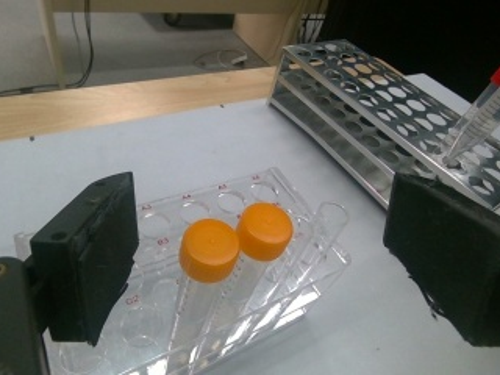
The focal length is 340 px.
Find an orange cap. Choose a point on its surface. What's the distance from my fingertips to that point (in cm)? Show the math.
Where the fingertips would meet: at (256, 193), depth ≈ 11.2 cm
Orange cap: at (208, 244), depth ≈ 11.7 cm
Ahead = object depth - fingertip depth = 11.7 - 11.2 = 0.5 cm
Right of the fingertips ≈ -1.6 cm
Down from the fingertips ≈ 1.8 cm
Total distance = sqrt(ahead^2 + right^2 + down^2) = sqrt(0.5^2 + (-1.6)^2 + 1.8^2) = 2.5 cm
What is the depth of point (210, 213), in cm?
19.3
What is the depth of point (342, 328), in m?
0.23
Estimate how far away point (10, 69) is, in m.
1.58
